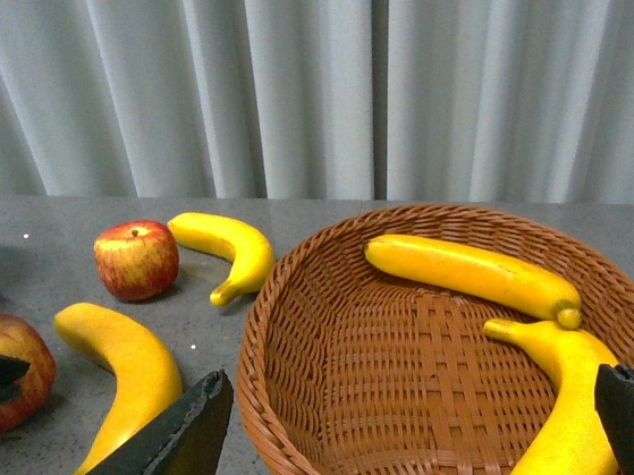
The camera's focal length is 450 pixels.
Query: In the picture, would the apple basket near (x=391, y=418) be moved right or left to get to the short banana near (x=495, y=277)?
Result: Right
Query: So the gripper opens to 0.75 in. Is the short banana narrow enough for it? Reply YES or NO.
Result: NO
Query: To bring the short banana over to the apple basket near (x=391, y=418), does the robot need to move it down or up in the image?
Result: Down
